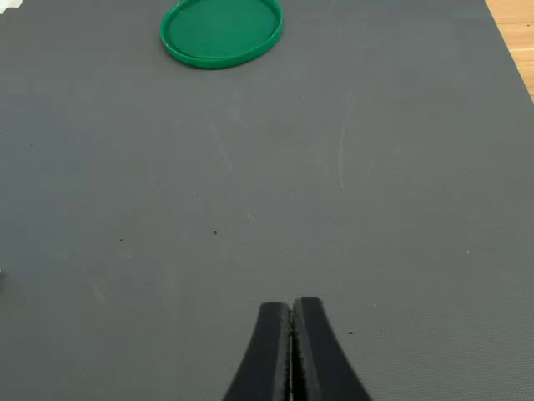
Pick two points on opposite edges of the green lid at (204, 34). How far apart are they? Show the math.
Physical span ~ 8.9 cm
Edges: (159, 34), (280, 34)
Span in pixels = 280 - 159 = 121 px
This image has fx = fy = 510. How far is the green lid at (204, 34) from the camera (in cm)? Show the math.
Depth = focal length * physical span / span in pixels = 510 * 8.9 / 121 = 37.5 cm
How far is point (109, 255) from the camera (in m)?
0.266
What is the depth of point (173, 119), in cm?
32.3
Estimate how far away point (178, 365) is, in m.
0.227
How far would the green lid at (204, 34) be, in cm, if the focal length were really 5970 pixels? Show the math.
Depth = focal length * physical span / span in pixels = 5970 * 8.9 / 121 = 439.1 cm
